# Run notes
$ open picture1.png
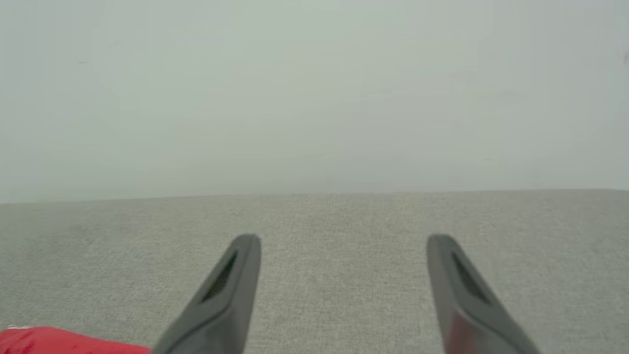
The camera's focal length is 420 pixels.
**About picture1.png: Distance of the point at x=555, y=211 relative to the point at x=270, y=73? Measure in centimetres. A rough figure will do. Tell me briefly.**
About 43 centimetres, straight-line.

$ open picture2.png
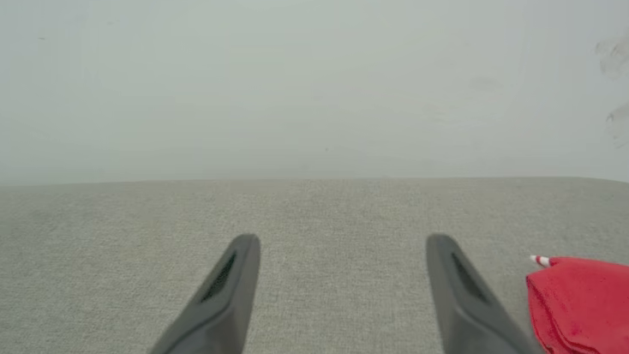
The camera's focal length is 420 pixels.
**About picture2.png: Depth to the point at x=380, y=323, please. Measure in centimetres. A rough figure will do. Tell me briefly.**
Close to 28 centimetres.

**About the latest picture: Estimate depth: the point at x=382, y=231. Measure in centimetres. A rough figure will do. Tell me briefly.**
Approximately 39 centimetres.

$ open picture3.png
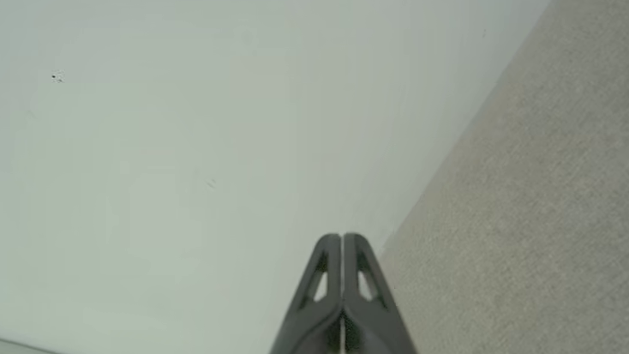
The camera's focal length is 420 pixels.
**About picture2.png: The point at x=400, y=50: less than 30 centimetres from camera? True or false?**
false

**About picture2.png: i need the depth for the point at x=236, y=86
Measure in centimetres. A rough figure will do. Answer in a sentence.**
The camera is 65 centimetres from the point at x=236, y=86.

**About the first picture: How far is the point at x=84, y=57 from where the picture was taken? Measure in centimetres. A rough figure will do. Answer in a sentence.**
The camera is 69 centimetres from the point at x=84, y=57.

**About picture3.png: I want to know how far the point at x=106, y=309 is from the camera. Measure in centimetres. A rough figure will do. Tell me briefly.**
About 93 centimetres.

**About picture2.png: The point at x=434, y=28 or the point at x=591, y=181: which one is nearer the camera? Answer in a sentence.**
It looks like the point at x=591, y=181 is nearer.

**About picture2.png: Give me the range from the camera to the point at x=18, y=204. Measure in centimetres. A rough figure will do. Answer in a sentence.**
The depth is 52 centimetres.

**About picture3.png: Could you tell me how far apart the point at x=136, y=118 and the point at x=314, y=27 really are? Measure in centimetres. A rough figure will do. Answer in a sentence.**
I'd say 32 centimetres.

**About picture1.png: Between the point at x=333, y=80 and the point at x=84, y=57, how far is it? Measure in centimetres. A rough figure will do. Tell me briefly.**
About 40 centimetres.

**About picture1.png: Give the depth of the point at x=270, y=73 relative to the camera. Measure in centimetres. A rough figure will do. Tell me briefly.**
Somewhere near 64 centimetres.

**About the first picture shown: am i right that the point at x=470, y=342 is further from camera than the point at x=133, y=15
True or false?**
false

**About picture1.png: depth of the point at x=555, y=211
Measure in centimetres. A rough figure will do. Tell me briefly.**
Approximately 42 centimetres.

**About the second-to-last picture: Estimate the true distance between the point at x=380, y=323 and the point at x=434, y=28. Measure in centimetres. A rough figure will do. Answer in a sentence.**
It comes to 44 centimetres.

